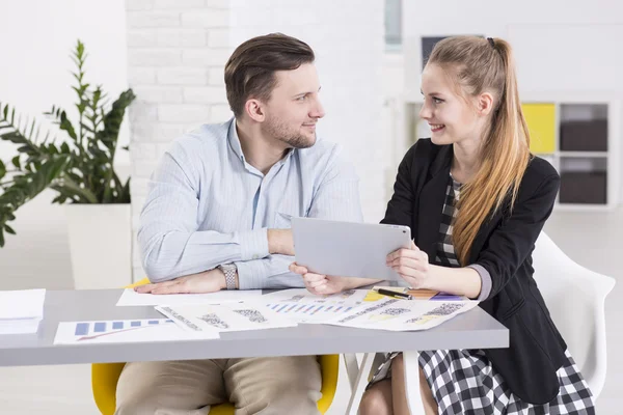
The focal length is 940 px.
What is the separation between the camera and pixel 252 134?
251 centimetres

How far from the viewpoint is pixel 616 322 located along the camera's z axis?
4504mm

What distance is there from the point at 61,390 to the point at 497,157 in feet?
7.21

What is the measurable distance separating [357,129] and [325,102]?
375 mm

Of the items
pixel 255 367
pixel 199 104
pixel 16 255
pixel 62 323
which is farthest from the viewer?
pixel 16 255

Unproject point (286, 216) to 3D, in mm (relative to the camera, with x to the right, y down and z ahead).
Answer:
(-67, 23, 2477)

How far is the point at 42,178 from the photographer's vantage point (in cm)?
435

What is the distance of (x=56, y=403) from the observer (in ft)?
11.6

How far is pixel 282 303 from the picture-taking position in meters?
2.03

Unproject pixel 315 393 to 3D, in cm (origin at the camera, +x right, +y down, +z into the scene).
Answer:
(1, 43, 213)

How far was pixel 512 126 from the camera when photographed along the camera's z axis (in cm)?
226

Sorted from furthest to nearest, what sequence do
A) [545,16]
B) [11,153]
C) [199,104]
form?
1. [11,153]
2. [545,16]
3. [199,104]

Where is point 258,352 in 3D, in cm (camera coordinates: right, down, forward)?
(-10, 26, 171)

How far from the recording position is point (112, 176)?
15.8 feet

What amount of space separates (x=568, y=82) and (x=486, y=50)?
698cm

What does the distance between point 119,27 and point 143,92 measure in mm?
6580

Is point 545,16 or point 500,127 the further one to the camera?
point 545,16

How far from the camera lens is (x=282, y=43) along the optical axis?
2422 mm

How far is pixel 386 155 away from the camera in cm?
1033

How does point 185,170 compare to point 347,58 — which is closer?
point 185,170

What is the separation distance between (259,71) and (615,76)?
7054 millimetres

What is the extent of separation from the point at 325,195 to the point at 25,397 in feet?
5.81
